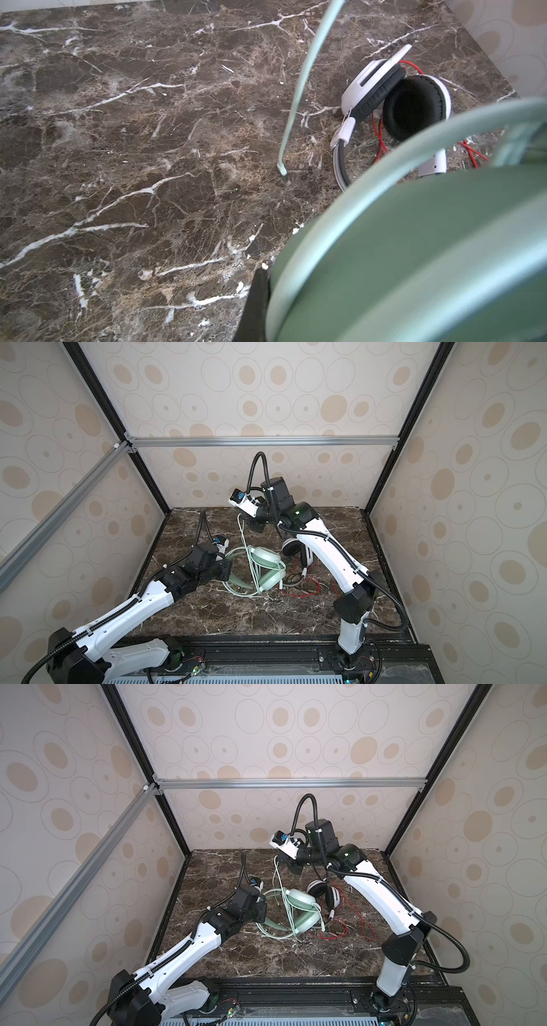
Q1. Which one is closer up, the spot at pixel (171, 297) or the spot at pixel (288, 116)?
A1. The spot at pixel (171, 297)

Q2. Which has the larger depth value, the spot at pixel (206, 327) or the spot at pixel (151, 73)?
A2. The spot at pixel (151, 73)

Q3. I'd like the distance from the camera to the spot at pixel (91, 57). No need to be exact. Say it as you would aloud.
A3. Thirty-three centimetres

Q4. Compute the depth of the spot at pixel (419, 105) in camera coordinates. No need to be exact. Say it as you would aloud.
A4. Twenty-nine centimetres

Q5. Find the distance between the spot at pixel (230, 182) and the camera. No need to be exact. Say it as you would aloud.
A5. Twenty-nine centimetres

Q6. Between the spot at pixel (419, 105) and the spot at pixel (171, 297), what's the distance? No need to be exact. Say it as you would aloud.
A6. Forty-two centimetres

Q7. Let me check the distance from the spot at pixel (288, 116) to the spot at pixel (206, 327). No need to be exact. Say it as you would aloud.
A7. Thirty-one centimetres

